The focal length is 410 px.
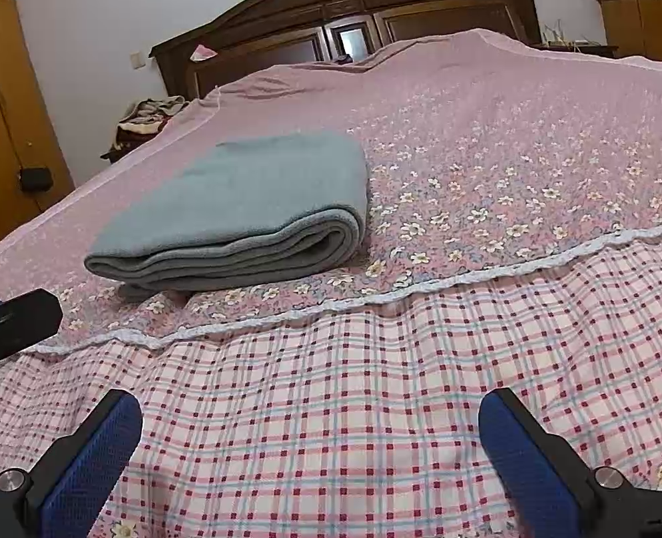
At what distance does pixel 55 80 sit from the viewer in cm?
225.0

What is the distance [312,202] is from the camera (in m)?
0.203

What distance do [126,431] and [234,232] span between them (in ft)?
0.384

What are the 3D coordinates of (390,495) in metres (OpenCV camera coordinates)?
(0.017, 0.063, 0.101)

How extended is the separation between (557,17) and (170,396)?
115.73 inches

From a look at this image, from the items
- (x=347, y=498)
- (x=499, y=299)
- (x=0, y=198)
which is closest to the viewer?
(x=347, y=498)

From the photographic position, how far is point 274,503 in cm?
10.5

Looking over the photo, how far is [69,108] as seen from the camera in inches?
92.95

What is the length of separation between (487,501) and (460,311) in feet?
0.236

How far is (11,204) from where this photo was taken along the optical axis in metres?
1.938

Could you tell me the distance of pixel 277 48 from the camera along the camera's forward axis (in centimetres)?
219.4

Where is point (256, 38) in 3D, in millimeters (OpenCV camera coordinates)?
(-437, -1400, 2183)

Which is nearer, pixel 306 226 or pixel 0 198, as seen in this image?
pixel 306 226

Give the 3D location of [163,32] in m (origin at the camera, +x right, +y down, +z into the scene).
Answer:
(-1.063, -1.544, 2.187)

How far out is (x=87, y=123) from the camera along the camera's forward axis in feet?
7.941

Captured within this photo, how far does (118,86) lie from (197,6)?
2.498 feet

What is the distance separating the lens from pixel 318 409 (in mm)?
128

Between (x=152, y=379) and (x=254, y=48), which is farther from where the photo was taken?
(x=254, y=48)

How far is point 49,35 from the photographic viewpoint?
2096 millimetres

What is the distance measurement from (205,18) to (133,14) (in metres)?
0.529

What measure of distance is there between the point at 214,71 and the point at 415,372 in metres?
2.569

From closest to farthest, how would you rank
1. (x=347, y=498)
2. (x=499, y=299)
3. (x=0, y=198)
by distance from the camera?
(x=347, y=498), (x=499, y=299), (x=0, y=198)

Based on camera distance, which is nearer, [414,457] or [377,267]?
[414,457]
